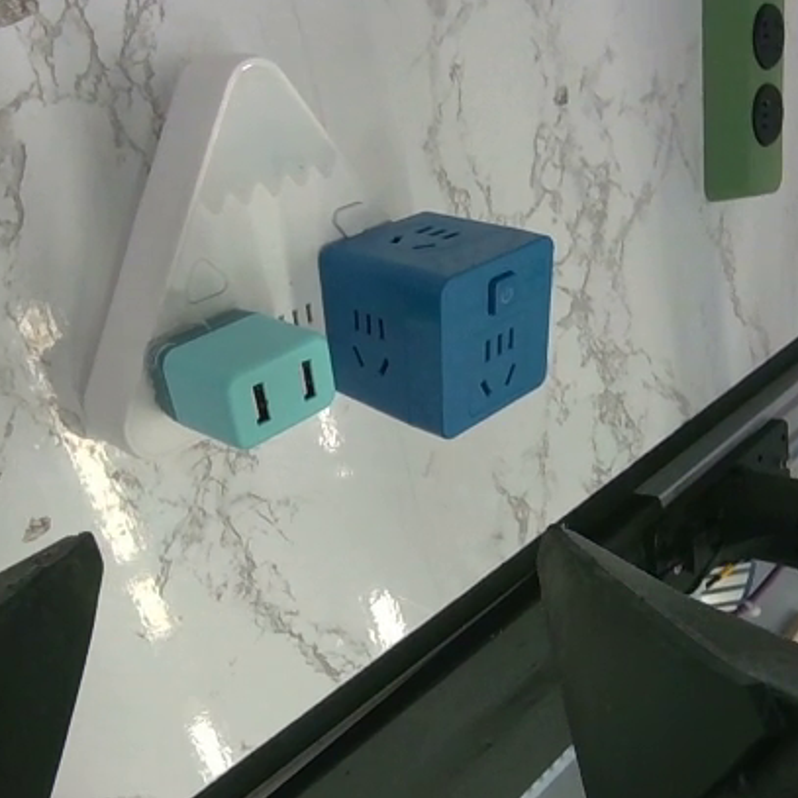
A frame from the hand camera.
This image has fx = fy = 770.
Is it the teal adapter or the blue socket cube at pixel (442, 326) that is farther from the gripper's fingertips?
blue socket cube

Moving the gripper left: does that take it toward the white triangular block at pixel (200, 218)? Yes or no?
Yes.

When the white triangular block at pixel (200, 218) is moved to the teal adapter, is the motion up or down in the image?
down

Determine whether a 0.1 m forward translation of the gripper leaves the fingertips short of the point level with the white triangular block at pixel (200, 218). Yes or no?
Yes.

